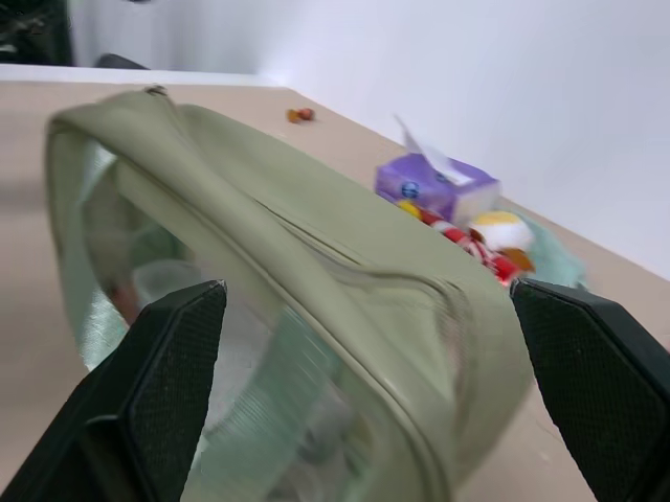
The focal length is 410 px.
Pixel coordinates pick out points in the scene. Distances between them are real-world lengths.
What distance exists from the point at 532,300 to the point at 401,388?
38 mm

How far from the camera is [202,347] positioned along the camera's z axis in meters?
0.086

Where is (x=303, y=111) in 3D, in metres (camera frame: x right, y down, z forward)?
(-0.052, -0.266, 0.794)

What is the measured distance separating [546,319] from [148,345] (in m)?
0.078

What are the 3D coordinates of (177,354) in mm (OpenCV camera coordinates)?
(-27, 18, 72)

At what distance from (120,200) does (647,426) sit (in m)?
0.185

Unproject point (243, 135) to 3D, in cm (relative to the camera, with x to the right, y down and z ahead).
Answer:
(-3.8, -5.1, 18.4)

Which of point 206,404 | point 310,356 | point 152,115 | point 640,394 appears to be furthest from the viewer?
point 152,115

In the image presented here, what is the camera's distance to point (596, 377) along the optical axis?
0.071 m

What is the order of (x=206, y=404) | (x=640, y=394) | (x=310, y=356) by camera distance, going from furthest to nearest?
(x=310, y=356) → (x=206, y=404) → (x=640, y=394)

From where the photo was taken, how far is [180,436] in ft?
0.237

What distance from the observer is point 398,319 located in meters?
0.132

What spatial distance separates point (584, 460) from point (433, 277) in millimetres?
69

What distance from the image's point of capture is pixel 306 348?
116mm

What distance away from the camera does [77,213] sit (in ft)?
0.589

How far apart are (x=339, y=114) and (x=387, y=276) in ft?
2.638

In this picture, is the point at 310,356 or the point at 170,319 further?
the point at 310,356

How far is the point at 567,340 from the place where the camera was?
3.13 inches

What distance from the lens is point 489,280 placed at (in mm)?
138

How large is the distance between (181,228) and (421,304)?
83mm

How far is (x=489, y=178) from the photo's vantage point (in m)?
0.494

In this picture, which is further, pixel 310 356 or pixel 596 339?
pixel 310 356

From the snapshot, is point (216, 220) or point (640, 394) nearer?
point (640, 394)
